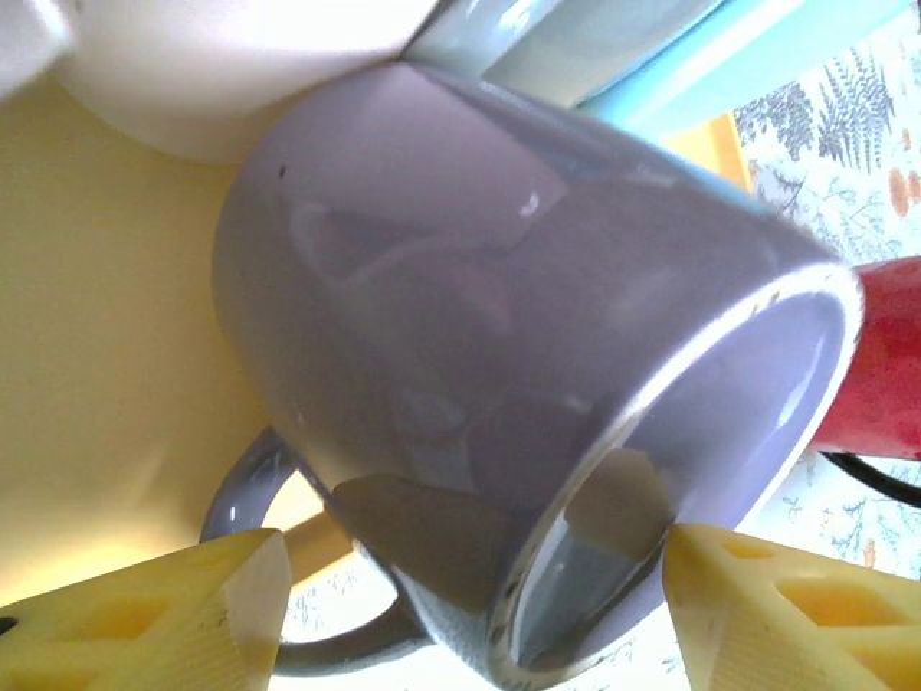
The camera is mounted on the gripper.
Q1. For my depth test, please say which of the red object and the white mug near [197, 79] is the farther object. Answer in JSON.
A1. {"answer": "red object"}

